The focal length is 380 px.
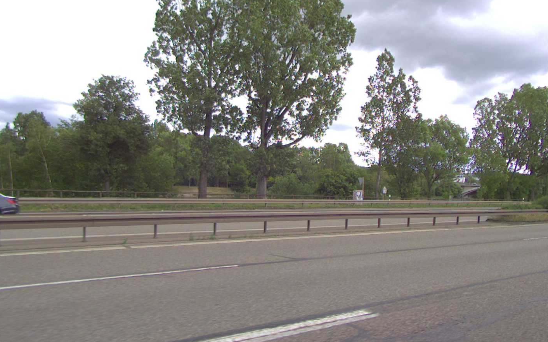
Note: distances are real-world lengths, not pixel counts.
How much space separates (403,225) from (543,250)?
21.9 ft

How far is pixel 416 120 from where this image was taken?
171 feet

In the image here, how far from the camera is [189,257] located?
314 inches

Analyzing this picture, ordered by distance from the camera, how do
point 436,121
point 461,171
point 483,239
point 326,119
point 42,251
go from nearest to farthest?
1. point 42,251
2. point 483,239
3. point 326,119
4. point 436,121
5. point 461,171

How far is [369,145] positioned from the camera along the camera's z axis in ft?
169

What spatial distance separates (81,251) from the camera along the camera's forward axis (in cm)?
824

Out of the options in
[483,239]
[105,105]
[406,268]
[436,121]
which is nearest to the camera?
[406,268]

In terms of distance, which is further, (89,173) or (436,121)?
(436,121)

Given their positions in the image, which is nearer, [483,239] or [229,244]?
[229,244]

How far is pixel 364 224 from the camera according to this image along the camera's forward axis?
55.4 feet

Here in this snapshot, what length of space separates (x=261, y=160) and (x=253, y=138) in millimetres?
6361

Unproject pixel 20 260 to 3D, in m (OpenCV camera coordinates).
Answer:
(-4.88, 1.65, 7.11)

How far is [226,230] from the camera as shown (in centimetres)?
1291

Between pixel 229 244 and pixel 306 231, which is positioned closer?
pixel 229 244

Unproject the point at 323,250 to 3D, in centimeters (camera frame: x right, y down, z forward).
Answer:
(124, 192, 952)

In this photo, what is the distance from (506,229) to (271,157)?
24.9 m

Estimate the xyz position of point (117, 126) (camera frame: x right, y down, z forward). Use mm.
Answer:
(-12438, -3397, 30186)

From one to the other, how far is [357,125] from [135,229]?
4450 centimetres

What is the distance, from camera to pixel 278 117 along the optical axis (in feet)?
135

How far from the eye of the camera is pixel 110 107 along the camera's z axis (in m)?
32.7

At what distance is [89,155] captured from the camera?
3758 cm

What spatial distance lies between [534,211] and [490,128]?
5110cm

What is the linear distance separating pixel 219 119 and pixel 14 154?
18.7m
